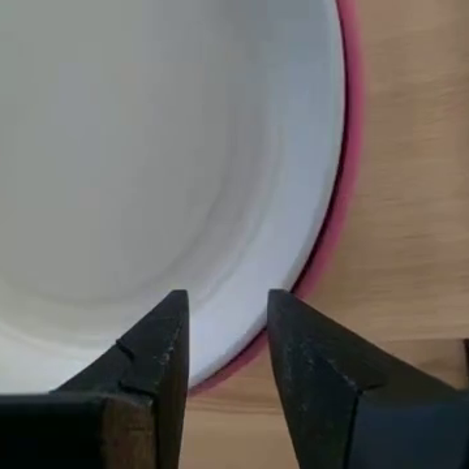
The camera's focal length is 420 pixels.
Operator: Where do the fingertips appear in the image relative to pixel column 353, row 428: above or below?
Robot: above
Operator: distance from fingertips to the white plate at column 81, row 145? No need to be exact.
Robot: 0.10m
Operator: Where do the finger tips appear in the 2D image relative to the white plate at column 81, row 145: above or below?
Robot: below
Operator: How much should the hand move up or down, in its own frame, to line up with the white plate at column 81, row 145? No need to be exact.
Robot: up 0.03m
